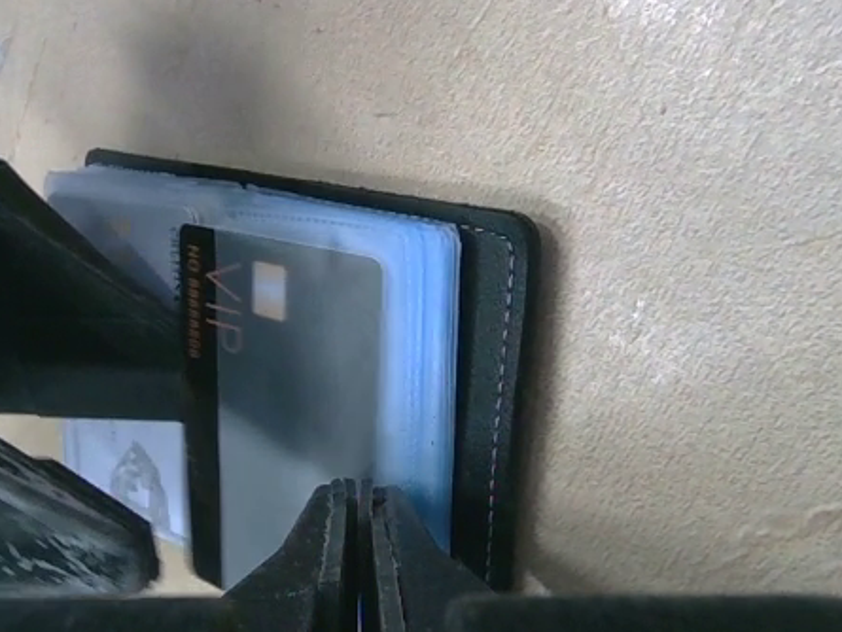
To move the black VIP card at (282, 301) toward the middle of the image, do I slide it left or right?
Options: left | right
right

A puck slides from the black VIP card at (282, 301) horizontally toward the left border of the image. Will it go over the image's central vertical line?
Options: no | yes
no

